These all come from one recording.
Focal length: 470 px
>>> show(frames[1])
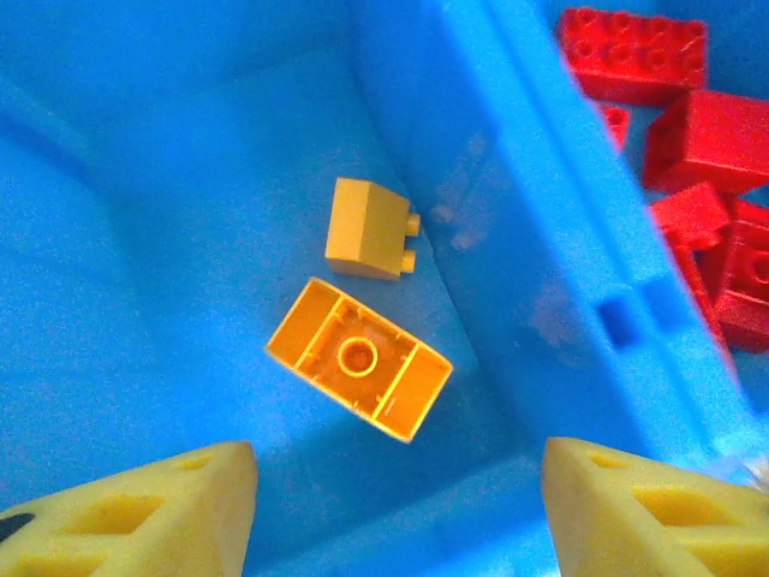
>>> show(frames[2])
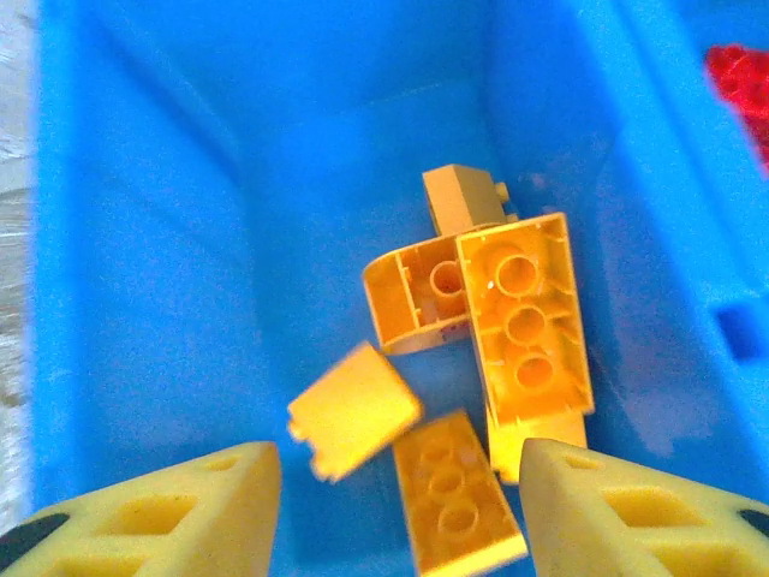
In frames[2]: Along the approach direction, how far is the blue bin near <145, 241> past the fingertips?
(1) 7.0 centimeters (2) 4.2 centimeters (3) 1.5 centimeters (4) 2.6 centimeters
(1) 7.0 centimeters
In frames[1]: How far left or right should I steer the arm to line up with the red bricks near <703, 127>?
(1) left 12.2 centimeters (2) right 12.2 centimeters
(2) right 12.2 centimeters
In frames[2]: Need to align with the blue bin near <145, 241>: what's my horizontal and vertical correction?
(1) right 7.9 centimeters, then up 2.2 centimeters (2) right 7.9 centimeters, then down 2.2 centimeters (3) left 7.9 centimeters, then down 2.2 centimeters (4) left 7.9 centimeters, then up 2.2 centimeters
(4) left 7.9 centimeters, then up 2.2 centimeters
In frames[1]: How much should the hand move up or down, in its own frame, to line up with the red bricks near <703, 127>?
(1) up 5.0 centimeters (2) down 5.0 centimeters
(1) up 5.0 centimeters
